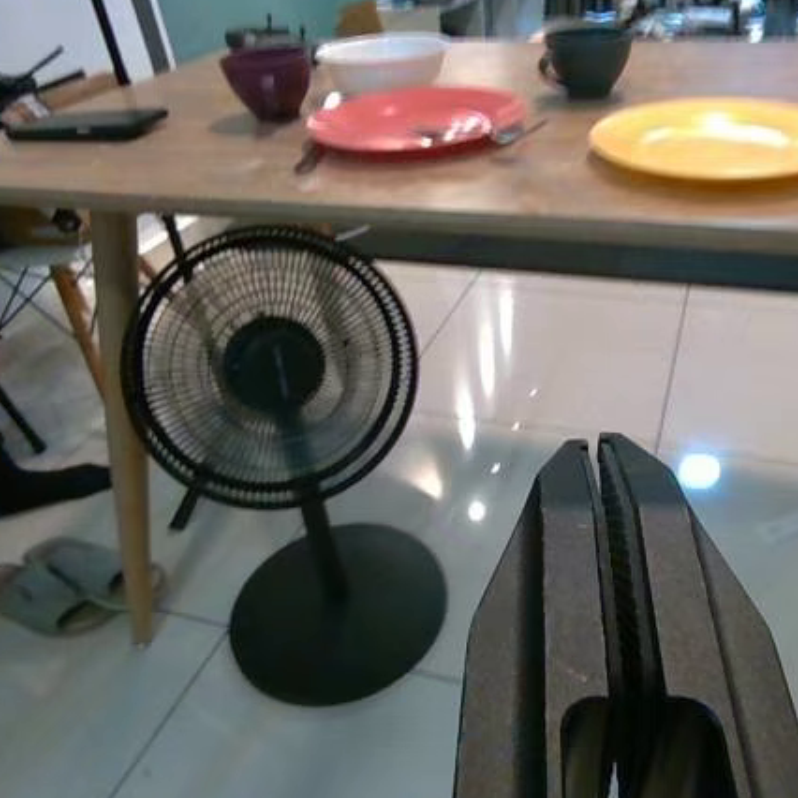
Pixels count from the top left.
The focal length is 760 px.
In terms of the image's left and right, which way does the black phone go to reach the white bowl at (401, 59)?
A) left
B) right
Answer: B
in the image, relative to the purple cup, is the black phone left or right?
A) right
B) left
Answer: B
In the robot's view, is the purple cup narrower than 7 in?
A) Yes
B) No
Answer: A
